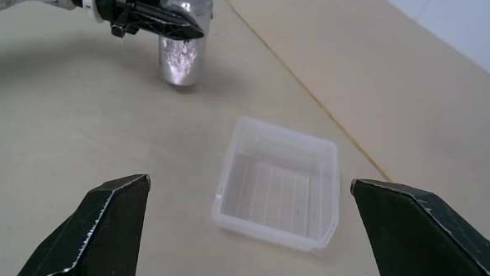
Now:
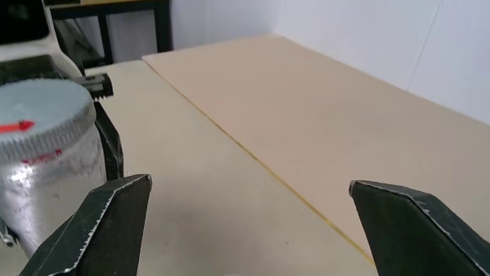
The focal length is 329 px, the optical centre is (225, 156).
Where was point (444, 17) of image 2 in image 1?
out of view
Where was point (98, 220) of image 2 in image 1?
on the gripper
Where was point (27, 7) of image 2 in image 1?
out of view
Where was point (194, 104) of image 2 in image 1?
out of view
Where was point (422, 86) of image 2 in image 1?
[429, 19]
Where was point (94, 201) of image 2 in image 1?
on the gripper
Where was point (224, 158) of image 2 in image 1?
[237, 44]
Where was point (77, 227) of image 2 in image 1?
on the gripper
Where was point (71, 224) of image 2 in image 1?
on the gripper
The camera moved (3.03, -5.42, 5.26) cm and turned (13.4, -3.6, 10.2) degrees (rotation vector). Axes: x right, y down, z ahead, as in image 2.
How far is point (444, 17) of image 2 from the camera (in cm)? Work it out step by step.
Match in image 1: out of view, so can't triangulate
Depth: about 52.4 cm
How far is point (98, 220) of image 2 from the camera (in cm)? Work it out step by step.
Match in image 1: it moves with the camera, so can't triangulate
Depth: about 6.6 cm
